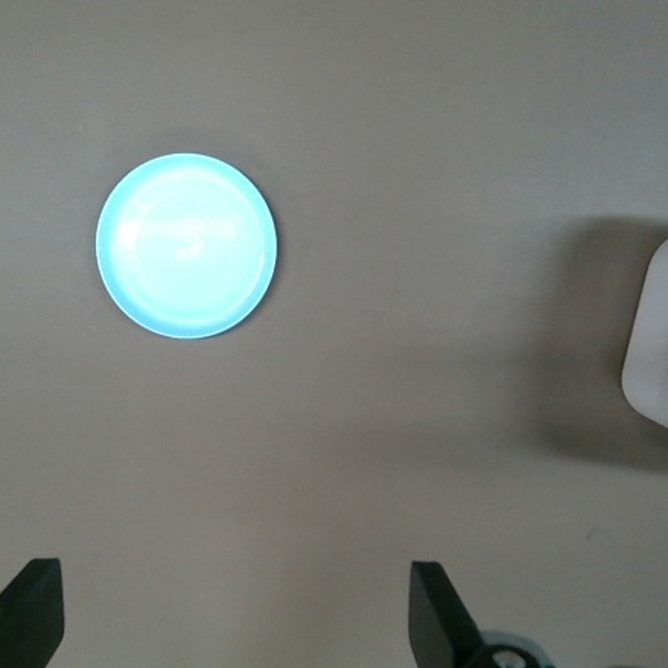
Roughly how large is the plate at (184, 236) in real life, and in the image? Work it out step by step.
Physical span ≈ 18.5 cm
Edges: (186, 154), (186, 338)
Span in pixels = 338 - 154 = 184 px
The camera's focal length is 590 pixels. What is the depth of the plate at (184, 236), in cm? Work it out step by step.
Depth = focal length × physical span / span in pixels = 590 × 18.5 / 184 = 59.3 cm
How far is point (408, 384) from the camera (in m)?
0.631
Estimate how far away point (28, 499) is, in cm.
66.6
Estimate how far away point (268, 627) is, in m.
0.683
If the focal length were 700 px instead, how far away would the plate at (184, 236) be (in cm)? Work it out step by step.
Depth = focal length × physical span / span in pixels = 700 × 18.5 / 184 = 70.4 cm
